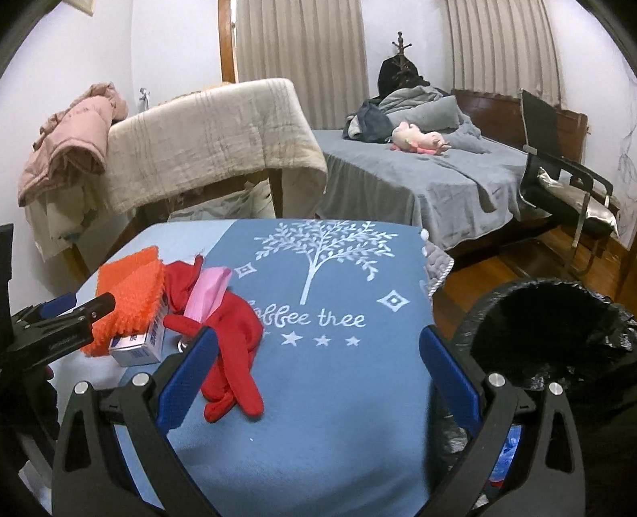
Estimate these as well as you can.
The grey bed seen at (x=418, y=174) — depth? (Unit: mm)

The camera is 780 mm from the grey bed seen at (x=418, y=174).

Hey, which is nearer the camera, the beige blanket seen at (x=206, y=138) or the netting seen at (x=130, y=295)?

Should be the netting.

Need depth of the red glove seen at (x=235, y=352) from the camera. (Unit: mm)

It's roughly 176 mm from the lens.

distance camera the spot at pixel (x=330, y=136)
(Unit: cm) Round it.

Depth: 169 cm.

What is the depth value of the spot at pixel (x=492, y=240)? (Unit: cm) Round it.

101 cm.

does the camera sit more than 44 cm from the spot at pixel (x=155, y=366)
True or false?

false

